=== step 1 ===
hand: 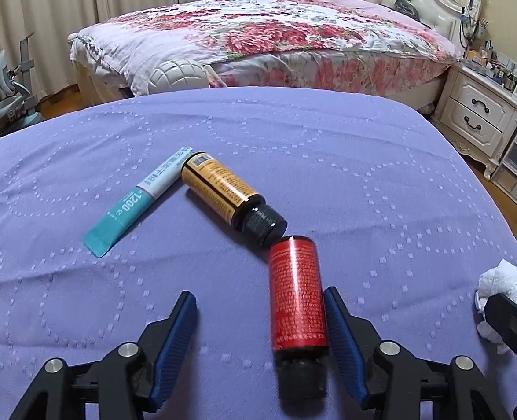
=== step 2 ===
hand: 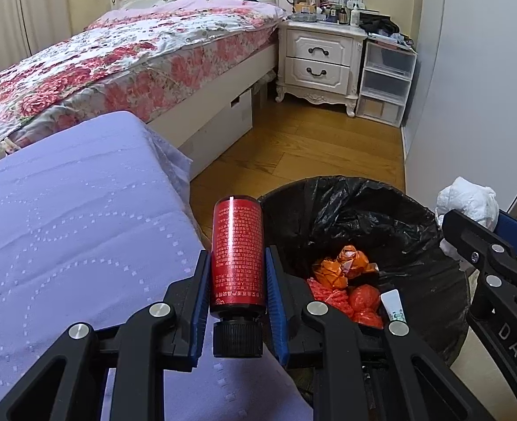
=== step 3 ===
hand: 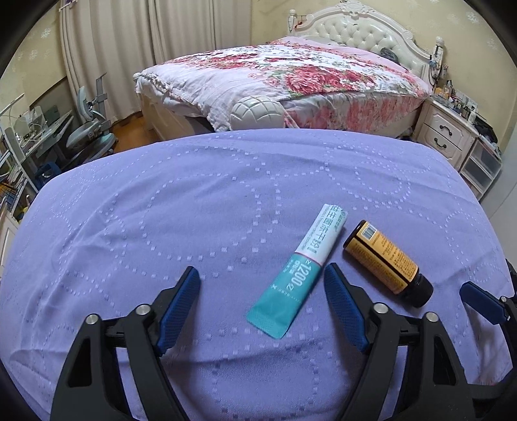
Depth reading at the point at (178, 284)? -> 91 mm
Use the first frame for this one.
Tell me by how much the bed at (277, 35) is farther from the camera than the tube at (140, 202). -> 342 mm
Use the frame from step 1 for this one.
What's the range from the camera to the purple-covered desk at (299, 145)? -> 206 mm
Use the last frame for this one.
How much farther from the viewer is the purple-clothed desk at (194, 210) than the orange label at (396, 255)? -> 51 mm
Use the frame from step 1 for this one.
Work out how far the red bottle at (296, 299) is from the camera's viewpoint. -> 102 mm
